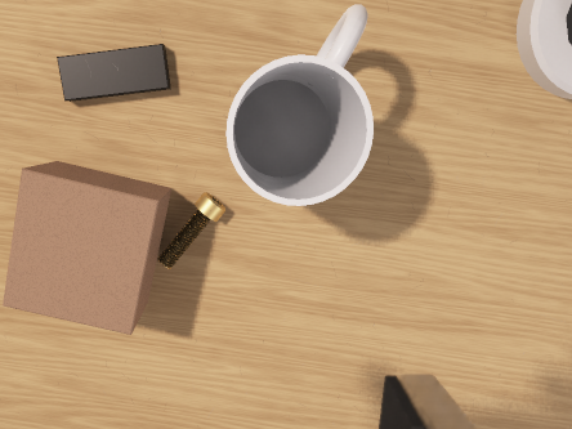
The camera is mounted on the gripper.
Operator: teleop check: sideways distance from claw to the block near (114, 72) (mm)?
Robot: About 54 mm to the left, I think.
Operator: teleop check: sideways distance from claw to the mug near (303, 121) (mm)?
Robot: About 64 mm to the right, I think.
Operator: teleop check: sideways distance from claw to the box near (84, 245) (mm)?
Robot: About 66 mm to the left, I think.
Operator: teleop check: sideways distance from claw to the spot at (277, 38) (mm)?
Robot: About 47 mm to the right, I think.
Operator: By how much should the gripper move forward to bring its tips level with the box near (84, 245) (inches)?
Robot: The box near (84, 245) is 8.4 in ahead.
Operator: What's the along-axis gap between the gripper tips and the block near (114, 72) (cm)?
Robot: Approximately 27.4 cm.
